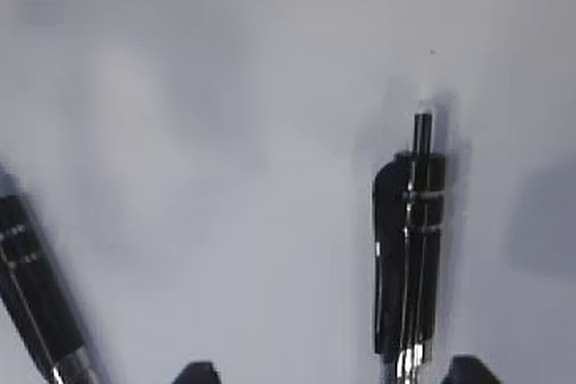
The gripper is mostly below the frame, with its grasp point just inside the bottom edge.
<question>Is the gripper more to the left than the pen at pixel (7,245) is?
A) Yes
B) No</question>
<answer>B)</answer>
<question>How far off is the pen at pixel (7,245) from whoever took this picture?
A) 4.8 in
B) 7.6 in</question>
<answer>B)</answer>
